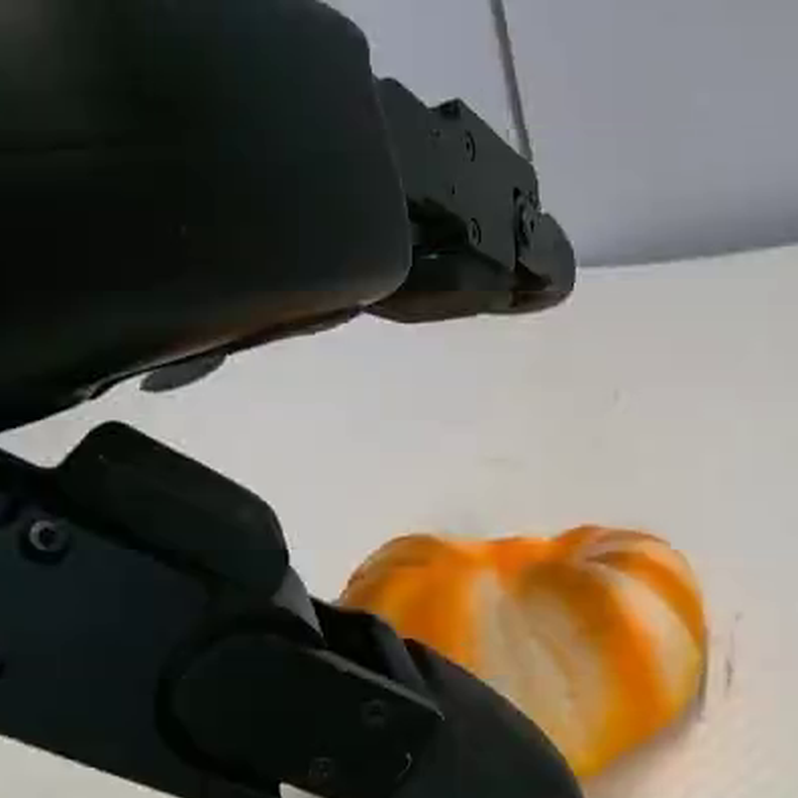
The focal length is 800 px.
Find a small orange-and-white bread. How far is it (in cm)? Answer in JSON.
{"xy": [580, 625], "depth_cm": 18.9}
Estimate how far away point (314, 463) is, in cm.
38.7
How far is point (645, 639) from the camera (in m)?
0.189
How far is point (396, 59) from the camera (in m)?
0.457
